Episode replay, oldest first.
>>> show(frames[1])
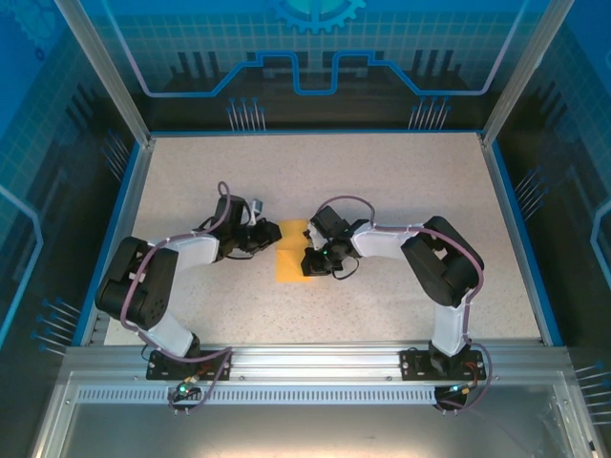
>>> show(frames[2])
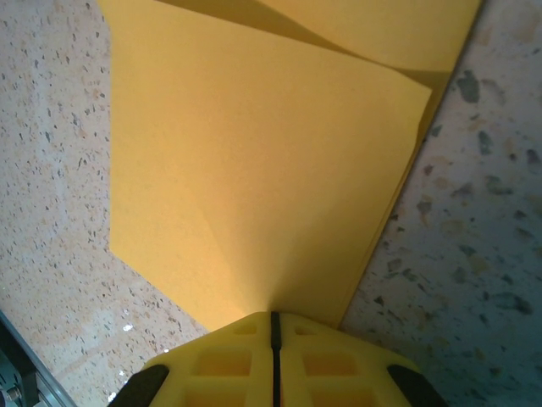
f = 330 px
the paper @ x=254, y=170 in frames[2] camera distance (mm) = 83
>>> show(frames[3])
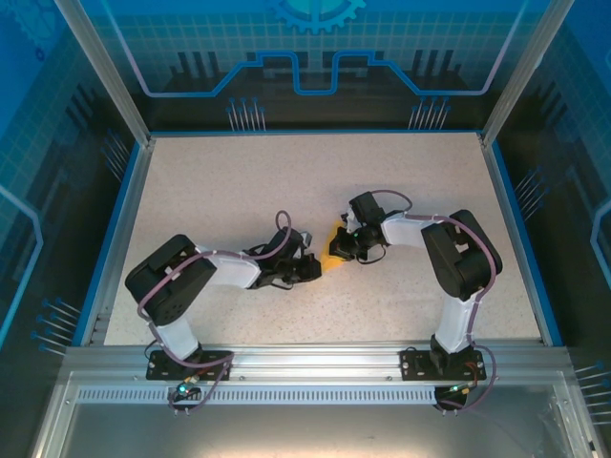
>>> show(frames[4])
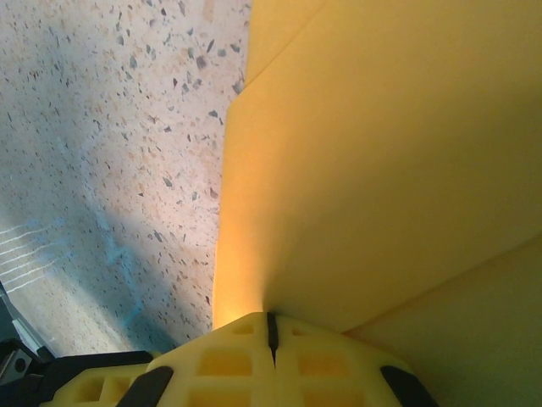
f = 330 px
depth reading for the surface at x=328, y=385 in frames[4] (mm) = 56
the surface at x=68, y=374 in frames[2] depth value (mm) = 220
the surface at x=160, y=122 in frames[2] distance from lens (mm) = 98
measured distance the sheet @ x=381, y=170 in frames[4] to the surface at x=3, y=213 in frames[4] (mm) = 359
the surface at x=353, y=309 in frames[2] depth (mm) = 78
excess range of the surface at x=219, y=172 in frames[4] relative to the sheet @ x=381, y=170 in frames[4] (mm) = 29
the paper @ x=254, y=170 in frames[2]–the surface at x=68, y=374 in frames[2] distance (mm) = 226
